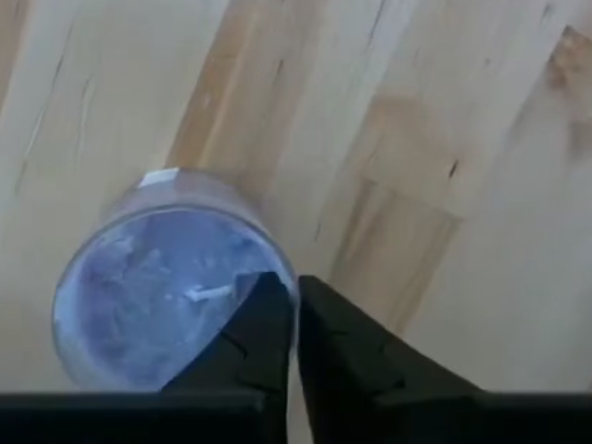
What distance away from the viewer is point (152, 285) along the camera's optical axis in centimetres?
11.0

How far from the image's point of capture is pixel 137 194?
0.401 ft

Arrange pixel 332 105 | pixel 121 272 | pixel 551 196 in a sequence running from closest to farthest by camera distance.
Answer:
1. pixel 121 272
2. pixel 332 105
3. pixel 551 196

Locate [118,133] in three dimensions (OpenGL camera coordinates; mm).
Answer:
(-49, 24, -126)

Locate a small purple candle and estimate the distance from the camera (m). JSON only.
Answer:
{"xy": [163, 296], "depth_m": 0.111}

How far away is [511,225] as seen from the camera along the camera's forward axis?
17.0cm

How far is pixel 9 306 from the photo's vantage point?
0.431ft

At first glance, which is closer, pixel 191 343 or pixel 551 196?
pixel 191 343

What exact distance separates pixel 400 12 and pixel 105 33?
8.2 centimetres

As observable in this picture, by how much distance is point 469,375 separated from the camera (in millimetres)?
185

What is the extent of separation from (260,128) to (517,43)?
0.083 m

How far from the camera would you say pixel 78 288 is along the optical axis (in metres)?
0.107

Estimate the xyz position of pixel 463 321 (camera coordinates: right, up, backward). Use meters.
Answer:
(0.059, -0.035, -0.177)

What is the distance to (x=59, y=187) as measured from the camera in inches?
4.94

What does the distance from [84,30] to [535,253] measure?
0.532 ft

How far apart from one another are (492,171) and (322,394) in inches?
4.32

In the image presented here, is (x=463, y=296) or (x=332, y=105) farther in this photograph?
(x=463, y=296)

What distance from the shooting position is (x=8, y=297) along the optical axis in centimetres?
13.1
